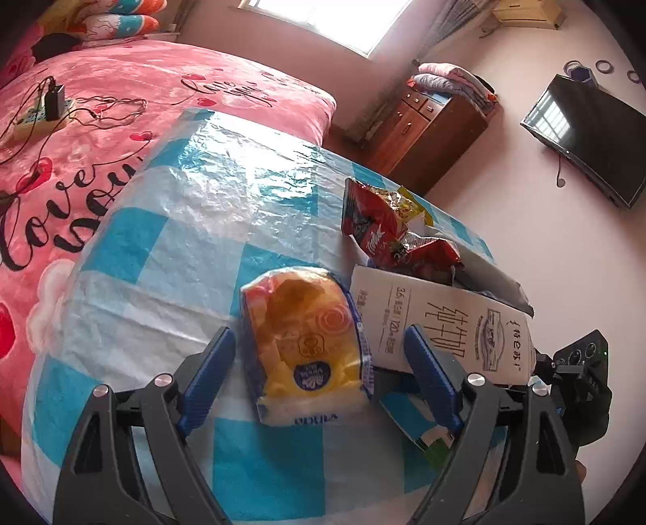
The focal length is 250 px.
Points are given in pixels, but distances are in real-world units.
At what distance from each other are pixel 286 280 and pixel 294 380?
0.04 meters

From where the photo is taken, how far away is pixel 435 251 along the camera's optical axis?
0.14m

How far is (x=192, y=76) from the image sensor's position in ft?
1.80

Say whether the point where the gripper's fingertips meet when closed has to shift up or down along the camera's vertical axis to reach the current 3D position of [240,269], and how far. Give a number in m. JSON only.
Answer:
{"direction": "up", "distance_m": 0.031}

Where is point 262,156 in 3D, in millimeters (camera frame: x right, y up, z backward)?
(-61, 114, -241)

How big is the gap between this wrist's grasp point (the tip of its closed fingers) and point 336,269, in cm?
6.9

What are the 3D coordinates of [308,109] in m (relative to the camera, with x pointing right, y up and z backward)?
(-0.038, 0.546, -0.755)

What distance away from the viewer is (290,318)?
4.03 inches

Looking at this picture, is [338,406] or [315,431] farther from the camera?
[315,431]

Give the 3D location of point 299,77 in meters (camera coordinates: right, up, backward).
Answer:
(-0.190, 1.807, -1.903)

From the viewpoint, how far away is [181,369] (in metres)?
0.07

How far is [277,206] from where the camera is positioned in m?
0.20

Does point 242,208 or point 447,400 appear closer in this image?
point 447,400

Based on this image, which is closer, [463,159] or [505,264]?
[505,264]

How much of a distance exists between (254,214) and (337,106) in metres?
2.48

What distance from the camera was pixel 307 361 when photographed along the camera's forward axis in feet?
0.31

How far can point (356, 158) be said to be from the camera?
6.728ft

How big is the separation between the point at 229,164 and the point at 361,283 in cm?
16.9

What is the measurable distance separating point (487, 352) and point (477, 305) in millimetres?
28

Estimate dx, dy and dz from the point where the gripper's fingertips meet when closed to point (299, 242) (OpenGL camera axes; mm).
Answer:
(-15, 51, -59)

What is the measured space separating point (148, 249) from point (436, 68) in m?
1.81

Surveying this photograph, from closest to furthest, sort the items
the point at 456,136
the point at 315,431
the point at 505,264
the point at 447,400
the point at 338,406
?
1. the point at 447,400
2. the point at 338,406
3. the point at 315,431
4. the point at 505,264
5. the point at 456,136

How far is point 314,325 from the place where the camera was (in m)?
0.10

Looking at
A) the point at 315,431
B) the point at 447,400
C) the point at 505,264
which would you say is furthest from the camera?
the point at 505,264

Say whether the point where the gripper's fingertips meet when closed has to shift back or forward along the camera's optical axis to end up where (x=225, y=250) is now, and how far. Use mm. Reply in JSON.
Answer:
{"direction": "forward", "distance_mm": 22}

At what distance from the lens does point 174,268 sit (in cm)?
12.6

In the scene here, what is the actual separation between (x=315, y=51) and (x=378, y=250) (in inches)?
98.94
